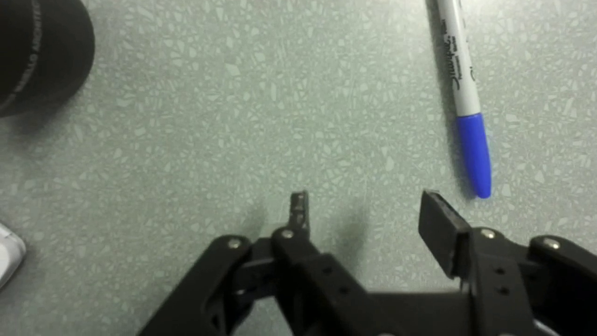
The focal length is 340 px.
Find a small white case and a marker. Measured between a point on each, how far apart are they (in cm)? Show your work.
Small white case: pixel (13, 250), depth ≈ 19.6 cm
Marker: pixel (471, 129), depth ≈ 19.3 cm
Offset in the image plane ≈ 27.0 cm
Depth offset = 19.6 − 19.3 = 0.3 cm
Distance = √(offset in the image plane² + depth offset²) = √(27.0² + 0.3²) = 27.0 cm
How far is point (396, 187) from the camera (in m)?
0.206
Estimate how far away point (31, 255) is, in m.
0.206
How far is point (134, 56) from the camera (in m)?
0.186
